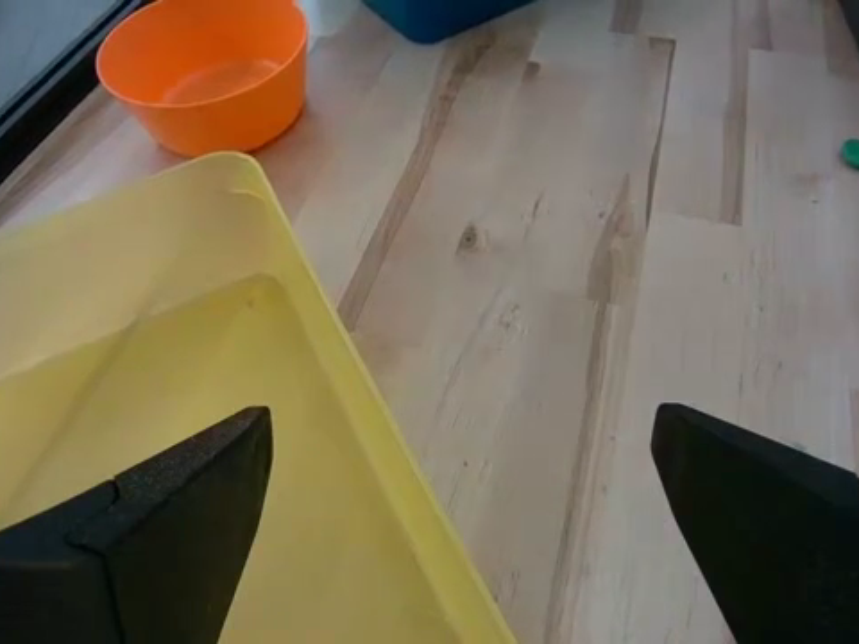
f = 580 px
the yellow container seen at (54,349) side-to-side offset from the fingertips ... 18 cm to the left
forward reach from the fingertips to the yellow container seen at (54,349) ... 15 cm
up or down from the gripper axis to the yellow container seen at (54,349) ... down
